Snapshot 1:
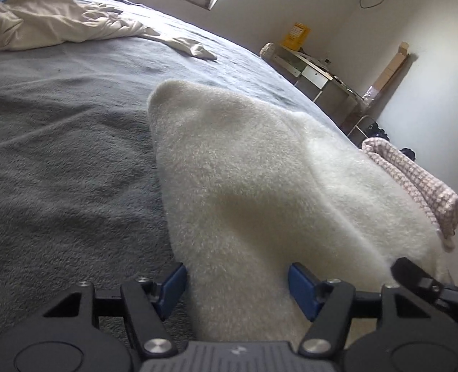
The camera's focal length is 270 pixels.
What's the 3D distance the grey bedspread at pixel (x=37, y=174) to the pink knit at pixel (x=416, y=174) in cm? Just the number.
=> 62.2
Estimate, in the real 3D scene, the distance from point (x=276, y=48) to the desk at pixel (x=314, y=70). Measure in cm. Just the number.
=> 51.7
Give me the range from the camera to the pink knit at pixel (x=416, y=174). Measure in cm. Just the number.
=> 46.9
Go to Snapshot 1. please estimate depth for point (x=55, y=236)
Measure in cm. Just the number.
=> 14.0
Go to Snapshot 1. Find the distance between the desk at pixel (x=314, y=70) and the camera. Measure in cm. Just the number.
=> 188.8
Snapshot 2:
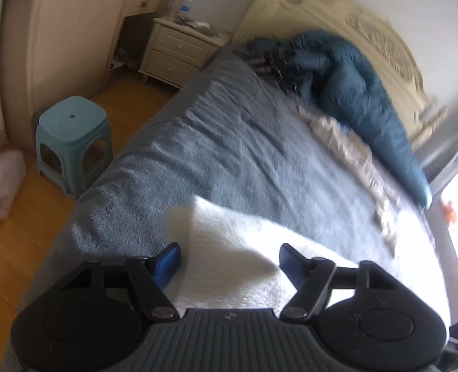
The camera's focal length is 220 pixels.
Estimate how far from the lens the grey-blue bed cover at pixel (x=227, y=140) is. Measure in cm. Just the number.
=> 52.7
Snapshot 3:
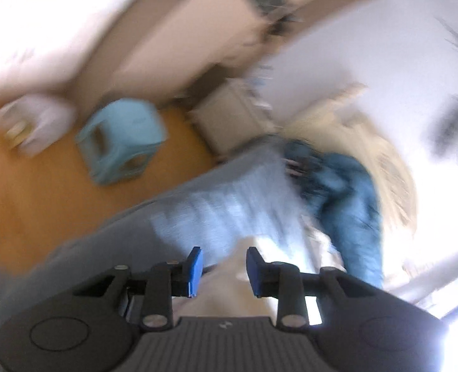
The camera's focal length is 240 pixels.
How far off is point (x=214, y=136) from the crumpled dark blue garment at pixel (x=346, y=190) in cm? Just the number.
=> 101.5
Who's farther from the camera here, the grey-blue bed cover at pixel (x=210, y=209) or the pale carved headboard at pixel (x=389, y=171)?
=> pale carved headboard
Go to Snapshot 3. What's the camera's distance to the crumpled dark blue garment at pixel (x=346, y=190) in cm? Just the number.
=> 141.3
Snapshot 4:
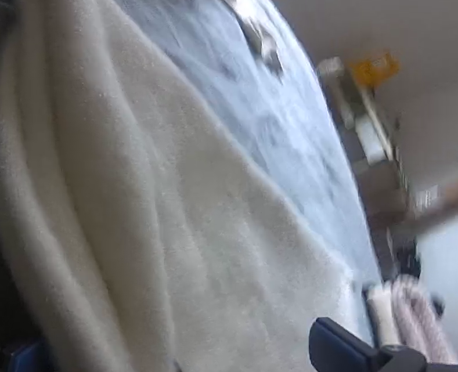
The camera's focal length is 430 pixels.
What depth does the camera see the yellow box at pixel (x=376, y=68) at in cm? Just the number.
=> 238.7
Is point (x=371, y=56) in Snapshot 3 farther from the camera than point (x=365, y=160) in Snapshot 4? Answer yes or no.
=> No
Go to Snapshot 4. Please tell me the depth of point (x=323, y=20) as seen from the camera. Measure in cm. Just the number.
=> 232.1
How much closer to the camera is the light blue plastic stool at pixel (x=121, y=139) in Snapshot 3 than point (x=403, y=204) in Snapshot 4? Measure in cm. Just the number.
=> 143.3
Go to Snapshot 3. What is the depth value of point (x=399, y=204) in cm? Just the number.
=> 155.9
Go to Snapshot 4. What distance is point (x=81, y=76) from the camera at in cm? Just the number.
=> 16.5
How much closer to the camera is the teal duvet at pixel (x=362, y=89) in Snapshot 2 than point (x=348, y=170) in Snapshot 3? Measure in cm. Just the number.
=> 48.3
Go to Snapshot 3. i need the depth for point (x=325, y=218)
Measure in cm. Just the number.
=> 138.9
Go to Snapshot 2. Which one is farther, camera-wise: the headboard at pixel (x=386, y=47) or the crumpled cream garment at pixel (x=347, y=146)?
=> headboard
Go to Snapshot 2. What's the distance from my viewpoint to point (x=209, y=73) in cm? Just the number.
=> 79.1
